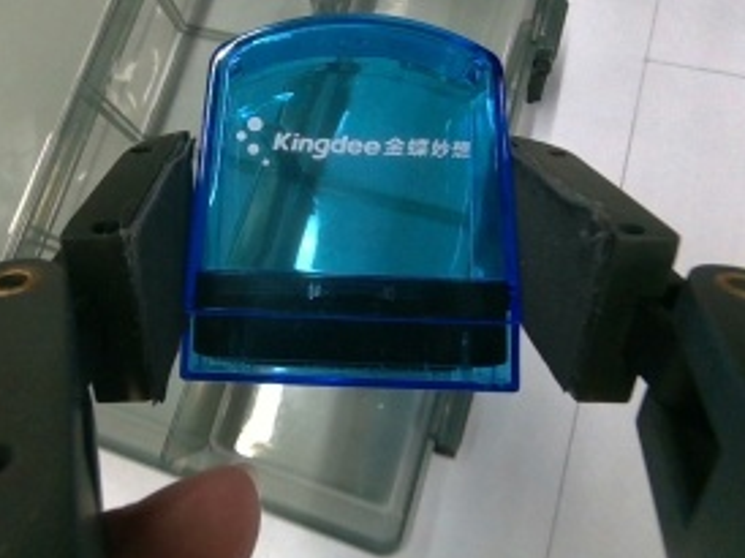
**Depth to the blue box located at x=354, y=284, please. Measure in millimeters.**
Maybe 90 mm.

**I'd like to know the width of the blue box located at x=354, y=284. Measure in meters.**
0.051 m or so.

